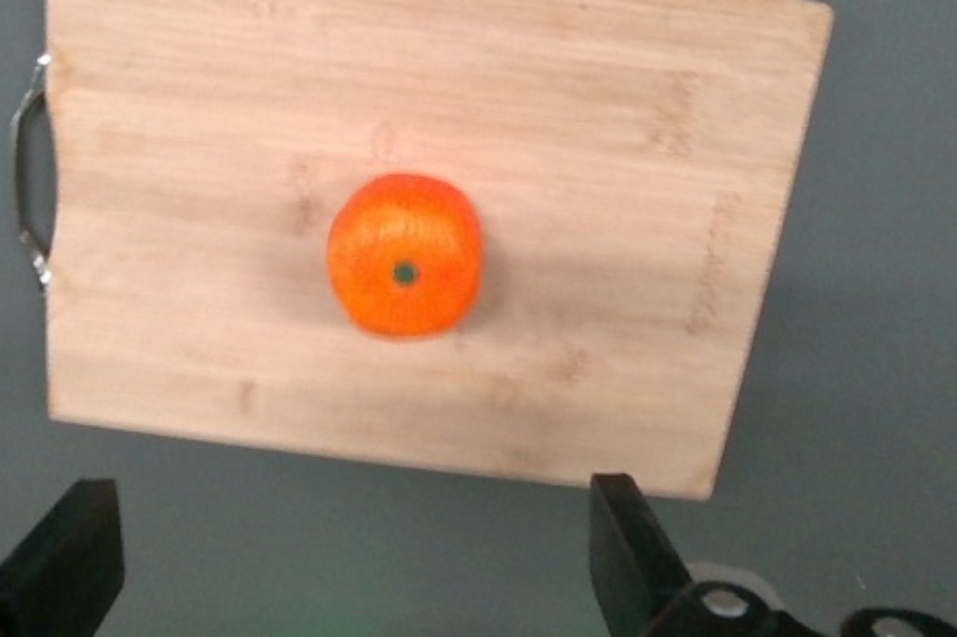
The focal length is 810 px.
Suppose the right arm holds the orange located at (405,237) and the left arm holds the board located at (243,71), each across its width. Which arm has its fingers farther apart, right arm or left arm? left arm
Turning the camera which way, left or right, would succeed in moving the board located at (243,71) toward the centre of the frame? left
